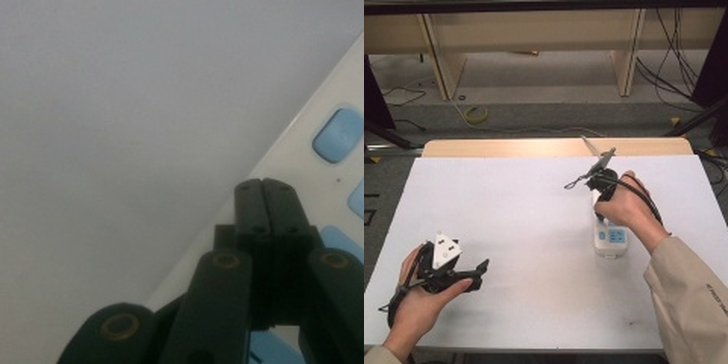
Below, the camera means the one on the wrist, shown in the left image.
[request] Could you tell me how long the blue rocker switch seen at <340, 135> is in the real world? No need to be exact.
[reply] 2 cm.
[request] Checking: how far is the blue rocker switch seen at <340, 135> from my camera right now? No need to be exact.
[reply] 11 cm.
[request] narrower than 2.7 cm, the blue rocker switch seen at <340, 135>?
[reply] Yes.
